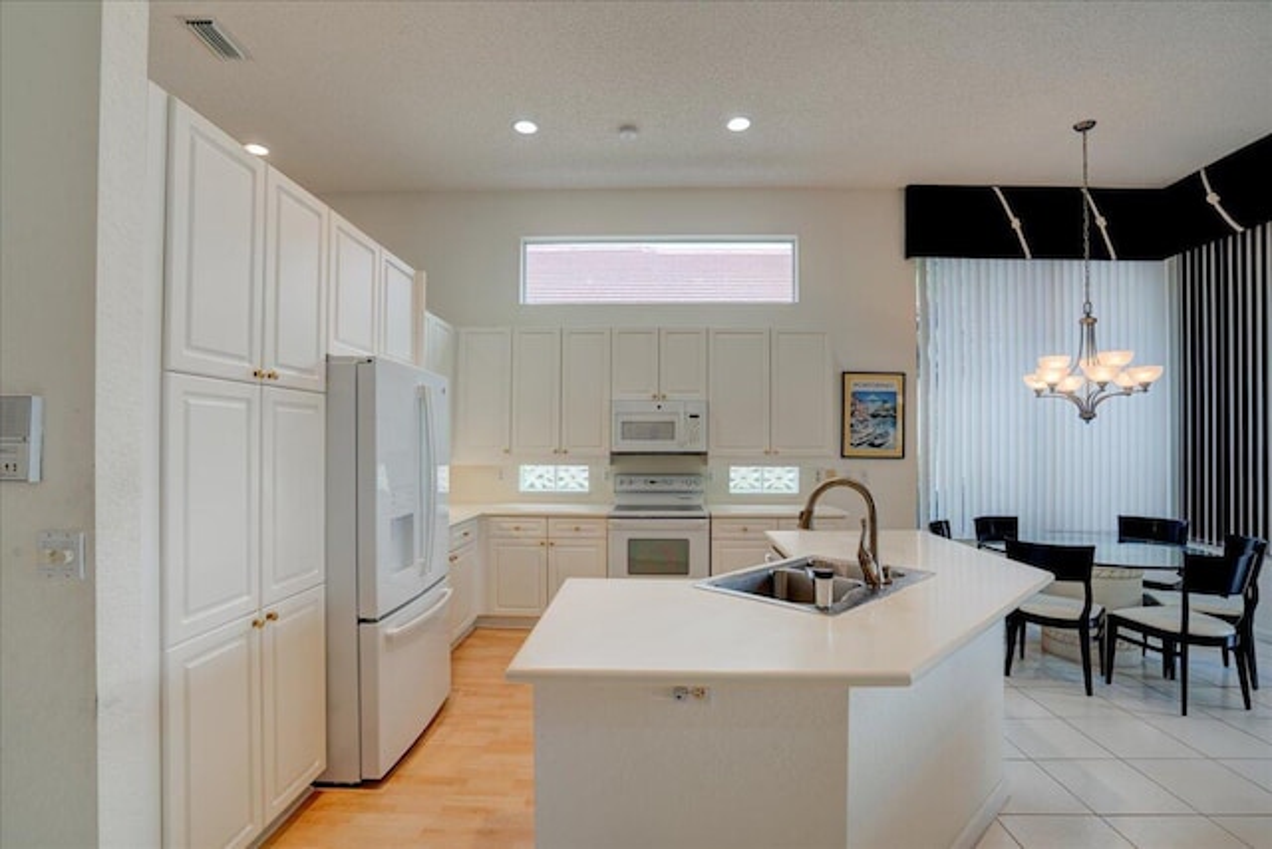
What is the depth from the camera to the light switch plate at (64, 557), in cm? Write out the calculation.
Edges: (62, 530), (62, 578)
True size across the line of sight ≈ 11.3 cm
Size in the image = 578 − 530 = 48 px
Focal length ≈ 570 px
Depth = focal length × true size ÷ size in the image = 570 × 11.3 ÷ 48 = 134.2 cm
